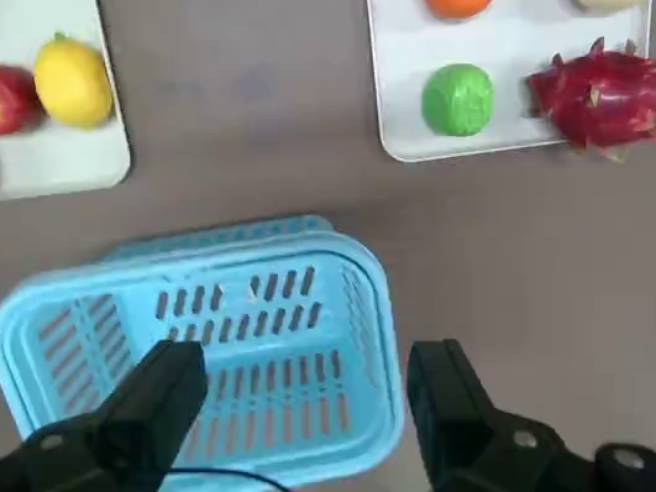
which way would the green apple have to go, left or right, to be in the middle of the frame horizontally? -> left
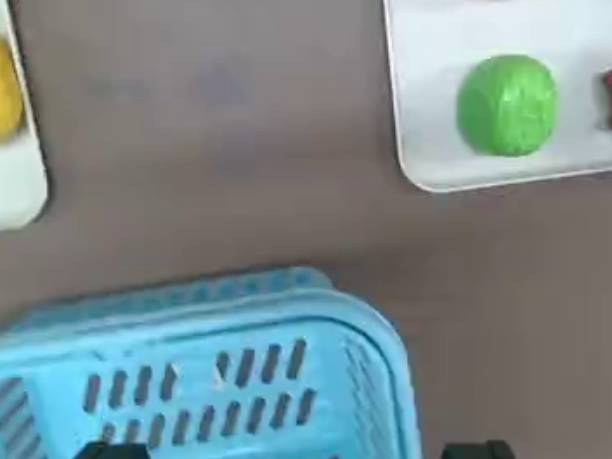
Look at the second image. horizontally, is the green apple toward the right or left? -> right
